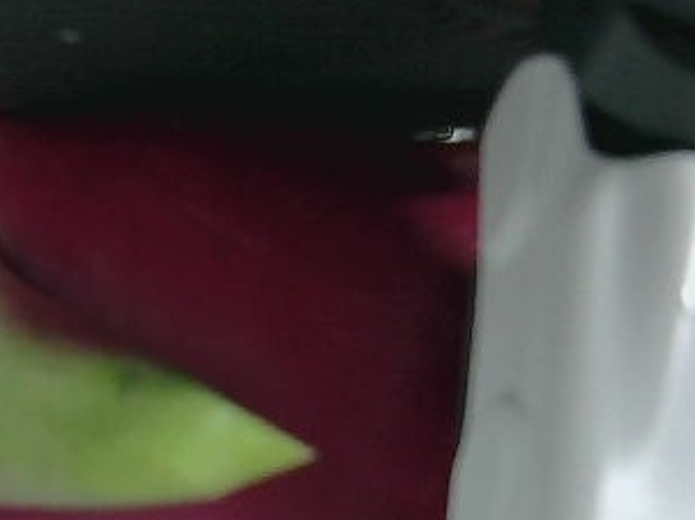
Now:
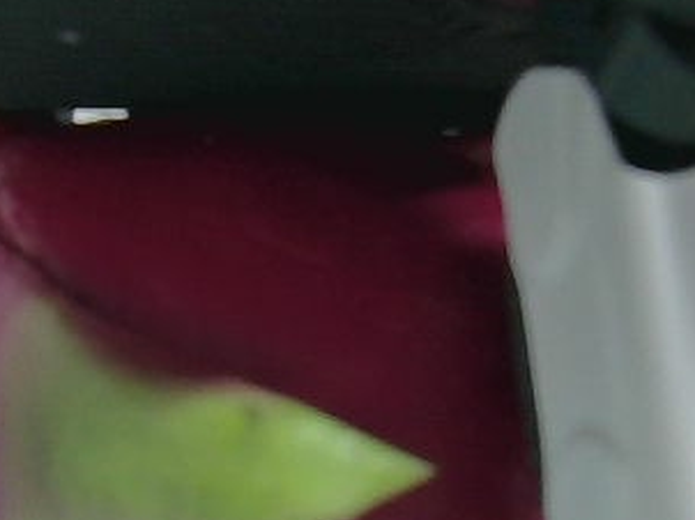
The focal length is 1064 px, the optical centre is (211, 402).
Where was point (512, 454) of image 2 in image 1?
moved
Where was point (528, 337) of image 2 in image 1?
moved
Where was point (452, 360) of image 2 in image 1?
moved
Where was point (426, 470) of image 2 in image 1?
moved
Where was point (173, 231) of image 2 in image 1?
moved
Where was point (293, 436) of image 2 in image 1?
moved
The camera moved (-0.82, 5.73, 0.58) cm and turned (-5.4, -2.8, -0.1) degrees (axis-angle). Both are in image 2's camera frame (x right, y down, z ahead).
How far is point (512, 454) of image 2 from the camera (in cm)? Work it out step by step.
Same point in image 1: it moved, so can't triangulate
Depth: about 9.2 cm
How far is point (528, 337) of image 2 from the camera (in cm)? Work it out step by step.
Same point in image 1: it moved, so can't triangulate
Depth: about 8.2 cm
